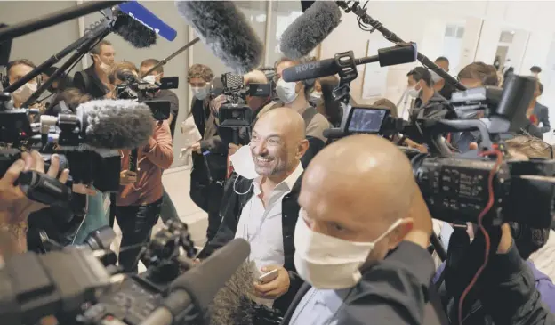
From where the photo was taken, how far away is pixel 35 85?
7.14 feet

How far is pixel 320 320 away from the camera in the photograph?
80 centimetres

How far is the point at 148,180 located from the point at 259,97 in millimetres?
873

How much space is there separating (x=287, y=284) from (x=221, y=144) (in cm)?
118

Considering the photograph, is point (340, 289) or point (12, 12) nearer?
point (340, 289)

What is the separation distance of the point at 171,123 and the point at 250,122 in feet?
2.85

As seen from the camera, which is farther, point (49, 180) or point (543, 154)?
point (543, 154)

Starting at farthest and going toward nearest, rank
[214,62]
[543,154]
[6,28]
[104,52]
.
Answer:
1. [214,62]
2. [104,52]
3. [543,154]
4. [6,28]

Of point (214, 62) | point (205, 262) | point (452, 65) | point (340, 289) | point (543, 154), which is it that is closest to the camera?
point (205, 262)

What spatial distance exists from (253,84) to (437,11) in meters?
5.50

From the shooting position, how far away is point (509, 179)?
0.72 meters

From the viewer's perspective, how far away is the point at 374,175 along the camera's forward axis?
69cm

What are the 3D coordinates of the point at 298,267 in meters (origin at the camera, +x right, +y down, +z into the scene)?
(0.04, 0.22, 0.80)

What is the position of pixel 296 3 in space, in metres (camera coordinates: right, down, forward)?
(0.26, -2.16, 5.30)

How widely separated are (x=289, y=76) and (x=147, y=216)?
3.99 ft

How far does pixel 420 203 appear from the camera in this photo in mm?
791

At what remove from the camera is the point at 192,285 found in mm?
444

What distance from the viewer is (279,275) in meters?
1.19

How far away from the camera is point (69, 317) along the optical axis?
43 centimetres

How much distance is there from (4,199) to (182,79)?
12.8 feet

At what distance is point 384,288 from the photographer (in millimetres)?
650

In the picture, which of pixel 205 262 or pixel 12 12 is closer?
pixel 205 262

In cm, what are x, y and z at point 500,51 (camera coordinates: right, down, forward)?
(521, -260, 913)
